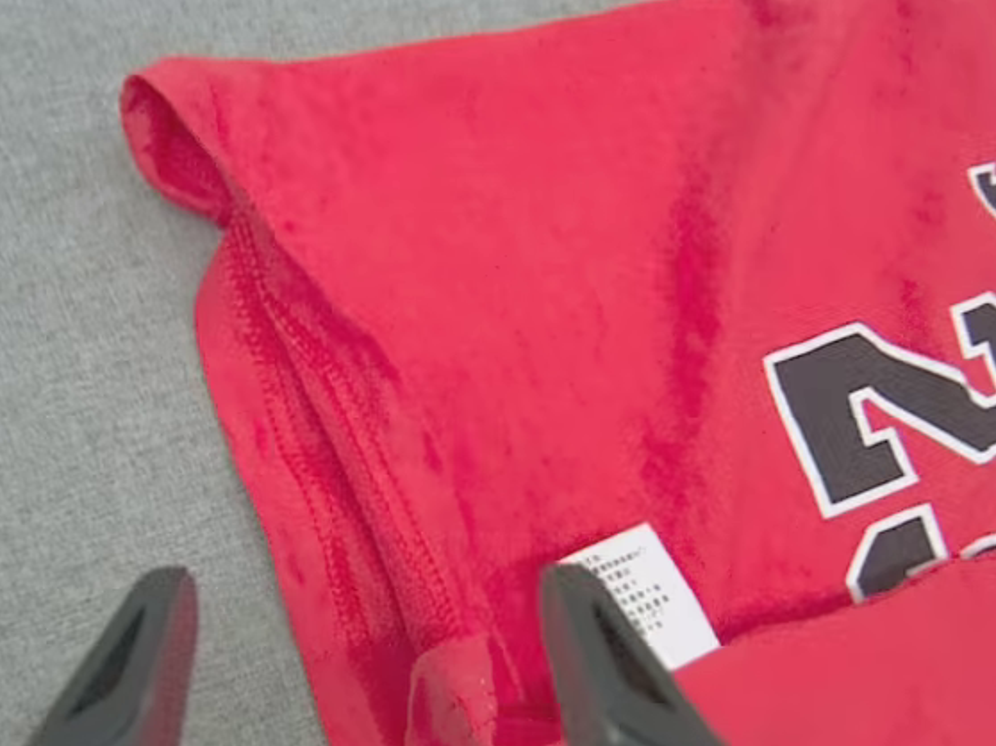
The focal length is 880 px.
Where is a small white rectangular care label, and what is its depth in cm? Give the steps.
Location: (630, 563)
Edges: (605, 539), (684, 663)
Size in pixels = √((684 − 605)² + (663 − 539)²) = 147 px
Real size ≈ 3.1 cm
Distance from the camera = focal length × real size / size in pixels = 880 × 3.1 / 147 = 18.6 cm
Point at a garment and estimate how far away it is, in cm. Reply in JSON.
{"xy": [877, 263], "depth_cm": 22.8}
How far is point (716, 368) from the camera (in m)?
0.21
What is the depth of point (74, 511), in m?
0.19
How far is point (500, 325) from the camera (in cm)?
21.1
